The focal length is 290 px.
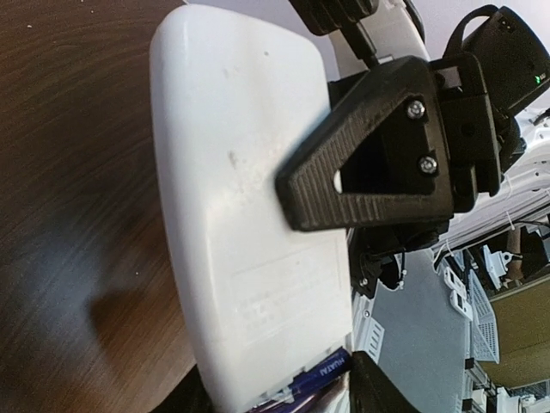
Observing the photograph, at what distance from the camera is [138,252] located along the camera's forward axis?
23.4 centimetres

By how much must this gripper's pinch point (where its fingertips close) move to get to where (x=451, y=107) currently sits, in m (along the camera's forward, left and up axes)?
(0.004, -0.066, 0.096)

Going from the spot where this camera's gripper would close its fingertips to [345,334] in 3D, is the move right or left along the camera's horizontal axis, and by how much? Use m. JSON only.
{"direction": "right", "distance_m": 0.020}

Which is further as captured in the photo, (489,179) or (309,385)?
(489,179)

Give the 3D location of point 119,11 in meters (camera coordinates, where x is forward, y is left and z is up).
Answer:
(0.334, 0.261, 0.326)

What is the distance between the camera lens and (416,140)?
0.095 m

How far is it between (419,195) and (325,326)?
5.4cm

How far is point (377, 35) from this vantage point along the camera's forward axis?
114 millimetres

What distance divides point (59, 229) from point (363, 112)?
0.242 m

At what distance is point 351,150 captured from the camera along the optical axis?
77mm

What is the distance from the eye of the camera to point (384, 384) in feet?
0.224

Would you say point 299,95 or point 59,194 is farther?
point 59,194

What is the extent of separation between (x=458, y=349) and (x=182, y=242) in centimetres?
74.3

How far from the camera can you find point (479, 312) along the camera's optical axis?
90.4 cm

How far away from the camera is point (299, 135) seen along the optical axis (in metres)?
0.073

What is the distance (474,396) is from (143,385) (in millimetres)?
766

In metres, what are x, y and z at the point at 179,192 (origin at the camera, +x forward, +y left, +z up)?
(0.053, 0.020, 0.004)

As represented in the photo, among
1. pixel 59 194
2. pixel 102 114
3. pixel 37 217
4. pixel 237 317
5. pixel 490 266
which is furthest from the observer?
pixel 490 266

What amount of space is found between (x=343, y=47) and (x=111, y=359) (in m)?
0.263

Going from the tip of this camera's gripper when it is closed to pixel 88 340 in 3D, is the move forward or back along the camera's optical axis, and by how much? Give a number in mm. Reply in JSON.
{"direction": "forward", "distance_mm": 81}

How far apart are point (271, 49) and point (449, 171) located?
0.265ft

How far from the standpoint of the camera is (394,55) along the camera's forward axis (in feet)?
0.384

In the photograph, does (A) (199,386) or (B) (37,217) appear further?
(B) (37,217)

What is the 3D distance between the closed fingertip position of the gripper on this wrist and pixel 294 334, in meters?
0.030

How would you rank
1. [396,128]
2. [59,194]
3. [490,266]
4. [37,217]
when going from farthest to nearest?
[490,266]
[59,194]
[37,217]
[396,128]

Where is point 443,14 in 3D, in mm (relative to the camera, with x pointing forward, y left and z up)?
(370, -284, 353)

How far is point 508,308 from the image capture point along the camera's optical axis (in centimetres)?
206.2
